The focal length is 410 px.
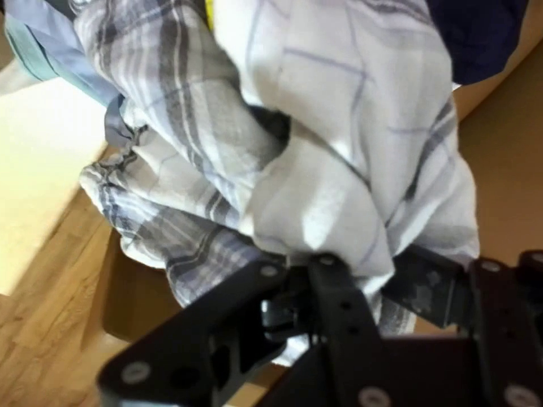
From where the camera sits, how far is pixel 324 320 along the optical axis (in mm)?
93

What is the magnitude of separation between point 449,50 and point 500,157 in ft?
1.188

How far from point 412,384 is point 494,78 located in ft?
3.592

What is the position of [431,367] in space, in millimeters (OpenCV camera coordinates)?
(34, 35, 87)

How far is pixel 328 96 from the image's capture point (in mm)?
129

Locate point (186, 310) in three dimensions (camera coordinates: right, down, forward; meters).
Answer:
(-0.021, 0.027, 0.104)

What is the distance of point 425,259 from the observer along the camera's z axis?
0.130m

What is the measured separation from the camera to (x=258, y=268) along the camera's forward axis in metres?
0.121

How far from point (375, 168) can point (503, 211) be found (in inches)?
35.88

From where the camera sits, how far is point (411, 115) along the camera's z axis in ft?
0.446

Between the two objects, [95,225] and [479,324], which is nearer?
[479,324]

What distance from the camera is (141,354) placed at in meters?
0.088

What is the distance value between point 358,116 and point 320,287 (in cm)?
5.6

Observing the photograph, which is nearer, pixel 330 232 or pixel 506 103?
pixel 330 232

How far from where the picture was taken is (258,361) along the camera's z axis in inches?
4.69

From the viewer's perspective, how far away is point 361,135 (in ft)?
0.431

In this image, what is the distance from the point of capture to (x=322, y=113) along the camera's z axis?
0.425 feet

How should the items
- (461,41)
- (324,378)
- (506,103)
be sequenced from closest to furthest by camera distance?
1. (324,378)
2. (461,41)
3. (506,103)

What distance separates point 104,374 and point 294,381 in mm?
38

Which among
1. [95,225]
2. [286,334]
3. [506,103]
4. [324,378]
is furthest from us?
[95,225]

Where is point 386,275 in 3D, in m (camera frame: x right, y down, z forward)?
(0.036, 0.023, 0.130)

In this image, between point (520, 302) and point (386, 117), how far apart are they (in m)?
0.066
